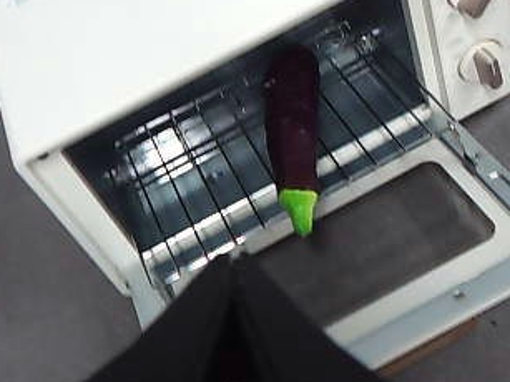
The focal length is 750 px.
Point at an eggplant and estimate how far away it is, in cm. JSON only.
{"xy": [293, 112], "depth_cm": 55.1}
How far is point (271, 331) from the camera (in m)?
0.099
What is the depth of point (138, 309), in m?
0.582
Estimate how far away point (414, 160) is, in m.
0.590
